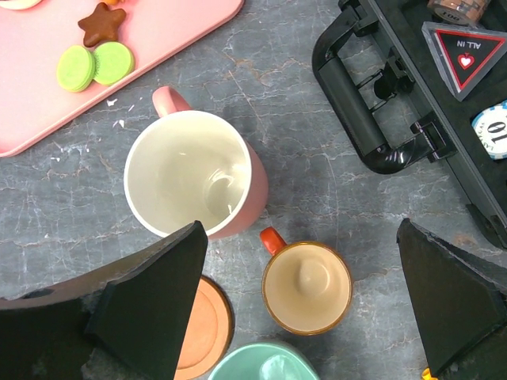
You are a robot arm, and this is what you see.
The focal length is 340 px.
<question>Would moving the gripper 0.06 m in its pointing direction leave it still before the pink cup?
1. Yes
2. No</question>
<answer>1</answer>
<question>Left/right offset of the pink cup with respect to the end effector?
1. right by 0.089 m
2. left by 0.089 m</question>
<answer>2</answer>
